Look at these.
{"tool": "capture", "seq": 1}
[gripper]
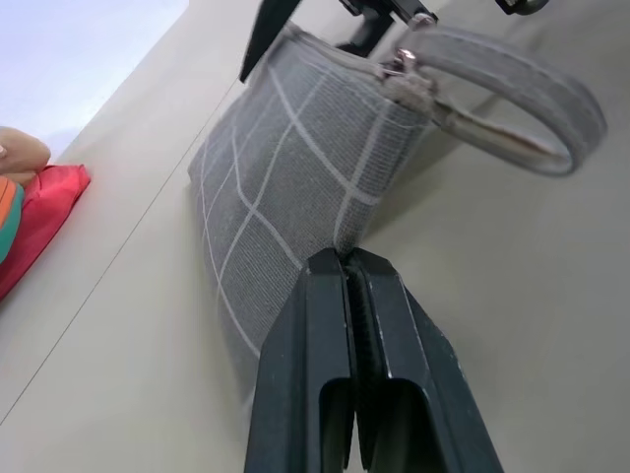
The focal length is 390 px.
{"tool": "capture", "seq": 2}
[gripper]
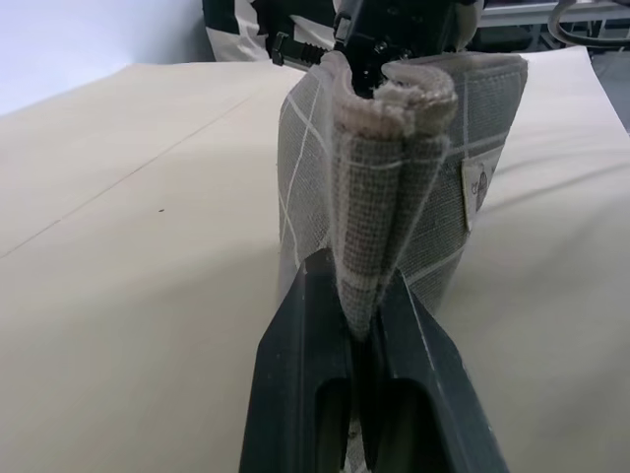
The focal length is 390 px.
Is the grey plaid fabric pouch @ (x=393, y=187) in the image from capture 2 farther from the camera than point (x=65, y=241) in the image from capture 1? No.
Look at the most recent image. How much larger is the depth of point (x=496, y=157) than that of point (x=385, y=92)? 8.3 centimeters.
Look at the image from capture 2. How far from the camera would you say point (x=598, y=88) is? 43.3 centimeters.
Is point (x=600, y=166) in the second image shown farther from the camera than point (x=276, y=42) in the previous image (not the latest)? Yes.
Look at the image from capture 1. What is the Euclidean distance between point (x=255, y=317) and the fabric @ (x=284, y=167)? 4.8 centimeters.
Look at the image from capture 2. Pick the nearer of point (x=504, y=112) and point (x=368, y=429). Point (x=368, y=429).
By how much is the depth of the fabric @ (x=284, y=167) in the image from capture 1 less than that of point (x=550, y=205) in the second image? 14.5 centimeters.
